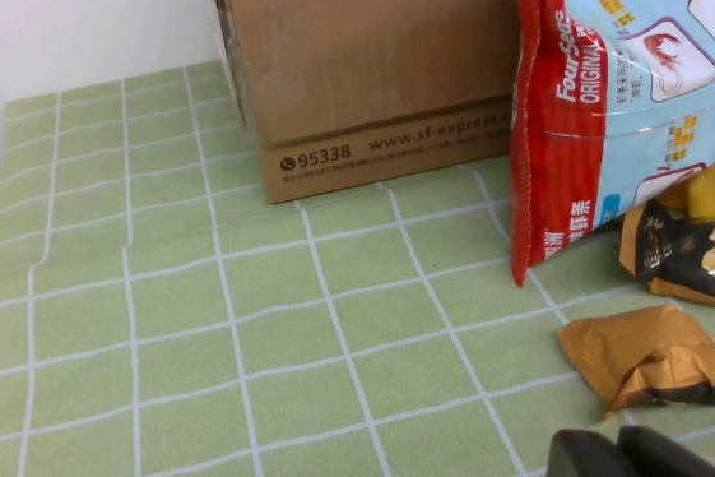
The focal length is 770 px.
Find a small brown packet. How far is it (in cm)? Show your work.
Pixel: (645, 357)
Edges: (632, 311), (643, 403)
Size in the image = √((643 − 632)² + (403 − 311)²) = 93 px
Physical size ≈ 3.6 cm
Depth = focal length × physical size / size in the image = 770 × 3.6 / 93 = 29.8 cm
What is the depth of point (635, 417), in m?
0.299
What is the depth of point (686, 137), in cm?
32.0
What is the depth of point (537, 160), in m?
0.334
